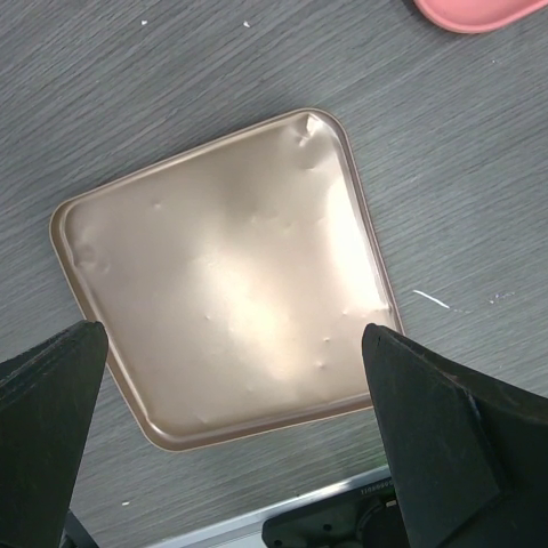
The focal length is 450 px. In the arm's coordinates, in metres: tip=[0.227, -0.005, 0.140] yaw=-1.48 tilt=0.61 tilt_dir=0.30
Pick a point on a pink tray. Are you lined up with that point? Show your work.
Pink tray: pixel (459, 16)
Where the gripper would land if lowered straight down: (264, 249)
Offset right in the picture ~ 0.094 m
Offset up in the picture ~ 0.122 m
Picture right, in the arm's axes = (cos(yaw), sin(yaw)) = (cos(-1.48), sin(-1.48)) = (0.091, -0.996)
Picture up, in the arm's axes = (-sin(yaw), cos(yaw)) = (0.996, 0.091)
Move = offset right * picture right + offset up * picture up = 0.094 * (0.091, -0.996) + 0.122 * (0.996, 0.091) = (0.130, -0.083) m
Goal = tip + move = (0.227, -0.005) + (0.130, -0.083) = (0.357, -0.088) m
Distance to move = sqrt(0.130**2 + (-0.083)**2) = 0.154 m
Lined up (within 0.02 m)? 0.154 >= 0.02, so no
